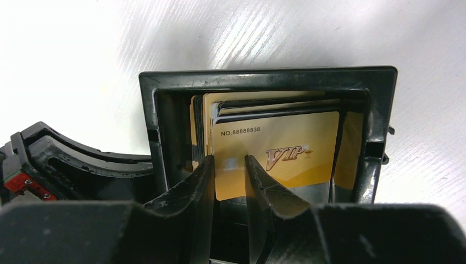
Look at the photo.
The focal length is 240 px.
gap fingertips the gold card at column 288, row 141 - 1.5 inches
